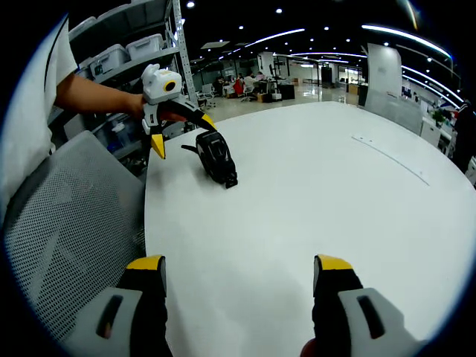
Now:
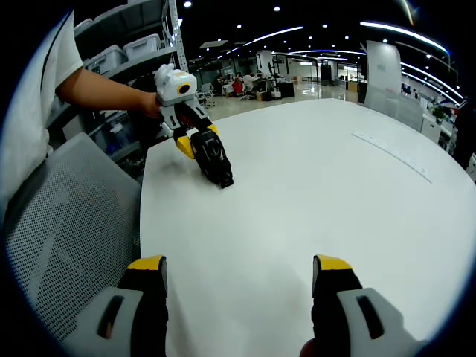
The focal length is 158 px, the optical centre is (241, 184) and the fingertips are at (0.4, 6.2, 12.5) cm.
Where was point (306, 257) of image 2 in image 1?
[305, 259]
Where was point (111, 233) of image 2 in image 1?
[115, 231]
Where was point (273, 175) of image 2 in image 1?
[275, 176]
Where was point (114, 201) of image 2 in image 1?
[118, 199]
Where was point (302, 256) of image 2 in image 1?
[301, 258]
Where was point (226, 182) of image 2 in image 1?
[231, 182]
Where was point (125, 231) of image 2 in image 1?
[128, 230]
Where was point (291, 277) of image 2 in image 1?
[290, 279]
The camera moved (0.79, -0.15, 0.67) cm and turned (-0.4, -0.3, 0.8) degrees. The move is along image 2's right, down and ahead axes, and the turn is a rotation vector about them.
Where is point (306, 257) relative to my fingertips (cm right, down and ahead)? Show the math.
Same point in image 1: (305, 259)
Lens distortion: too large to triangulate
Depth ~ 15.1 cm
Right of the camera ~ 7.3 cm
Down from the camera ~ 8.2 cm
From the fingertips = (right, down, depth) - fingertips = (7.3, 8.2, 15.1) - (0.4, 6.2, 12.5) = (6.9, 2.0, 2.6) cm
Between the fingers? no
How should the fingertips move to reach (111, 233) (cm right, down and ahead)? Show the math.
Same point in image 1: (115, 231)
Lens distortion: too large to triangulate
Depth ~ 17.7 cm
Right of the camera ~ -20.3 cm
Down from the camera ~ 7.7 cm
From the fingertips = (right, down, depth) - fingertips = (-20.3, 7.7, 17.7) - (0.4, 6.2, 12.5) = (-20.7, 1.5, 5.2) cm
Between the fingers? no
